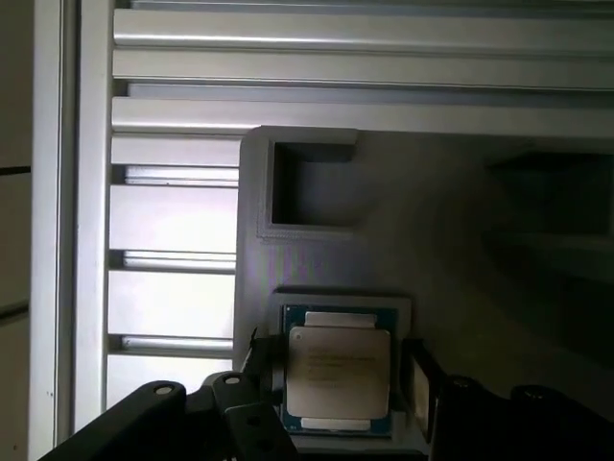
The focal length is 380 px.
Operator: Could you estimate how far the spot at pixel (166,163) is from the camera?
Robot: 17.4 cm
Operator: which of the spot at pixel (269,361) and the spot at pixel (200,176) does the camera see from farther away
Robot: the spot at pixel (200,176)
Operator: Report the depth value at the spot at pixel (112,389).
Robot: 17.8 cm
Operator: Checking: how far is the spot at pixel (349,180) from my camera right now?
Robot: 16.7 cm
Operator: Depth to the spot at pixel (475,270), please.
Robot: 16.6 cm
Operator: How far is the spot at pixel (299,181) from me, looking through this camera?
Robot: 16.7 cm
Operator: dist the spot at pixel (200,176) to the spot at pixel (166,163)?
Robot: 1.7 cm
